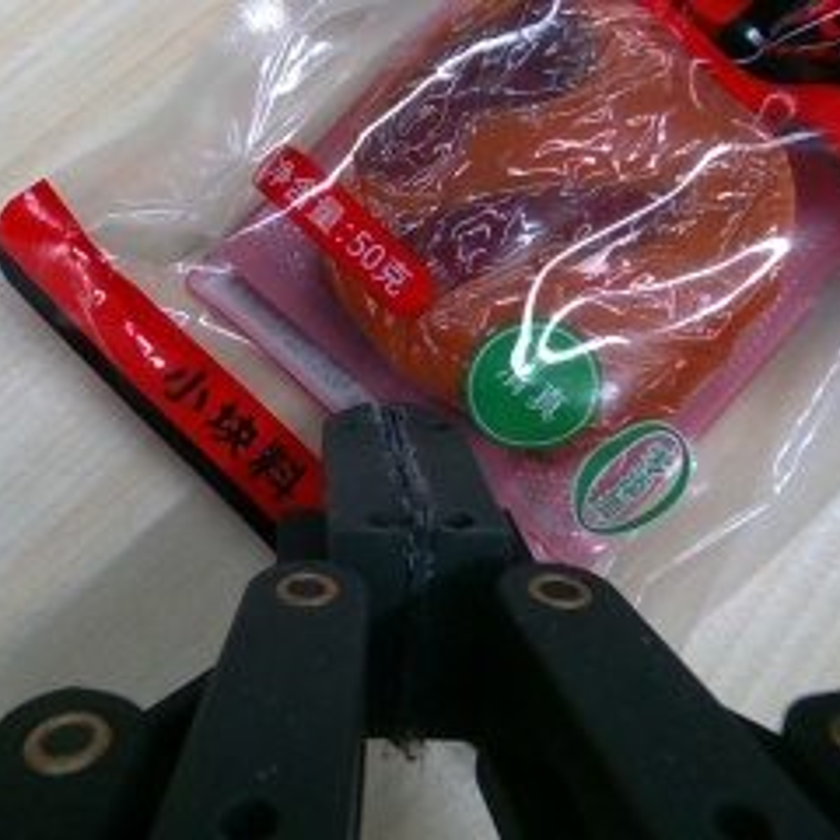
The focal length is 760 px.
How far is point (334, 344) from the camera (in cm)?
10.2
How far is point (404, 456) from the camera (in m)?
0.086
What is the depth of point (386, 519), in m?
0.077
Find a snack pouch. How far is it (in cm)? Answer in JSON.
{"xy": [456, 201], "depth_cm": 10.3}
